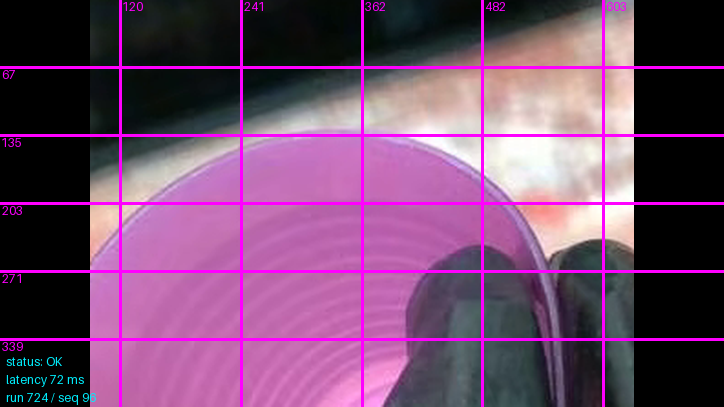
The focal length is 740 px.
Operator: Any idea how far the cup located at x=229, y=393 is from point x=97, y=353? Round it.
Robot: 1 inch
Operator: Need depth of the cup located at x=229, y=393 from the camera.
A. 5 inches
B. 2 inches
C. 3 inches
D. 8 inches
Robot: A
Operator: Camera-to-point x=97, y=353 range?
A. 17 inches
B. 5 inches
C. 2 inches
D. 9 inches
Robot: B
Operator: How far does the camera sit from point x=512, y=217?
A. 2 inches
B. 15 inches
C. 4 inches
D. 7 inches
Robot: C
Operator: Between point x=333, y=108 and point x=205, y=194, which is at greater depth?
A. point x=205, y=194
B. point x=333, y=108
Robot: B
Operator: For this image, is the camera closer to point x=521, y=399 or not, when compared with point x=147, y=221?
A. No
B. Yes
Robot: B
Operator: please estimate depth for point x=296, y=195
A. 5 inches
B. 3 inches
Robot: A
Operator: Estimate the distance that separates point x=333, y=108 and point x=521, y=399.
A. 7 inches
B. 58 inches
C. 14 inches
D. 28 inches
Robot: D
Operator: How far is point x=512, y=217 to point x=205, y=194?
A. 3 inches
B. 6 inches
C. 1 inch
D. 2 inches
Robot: D
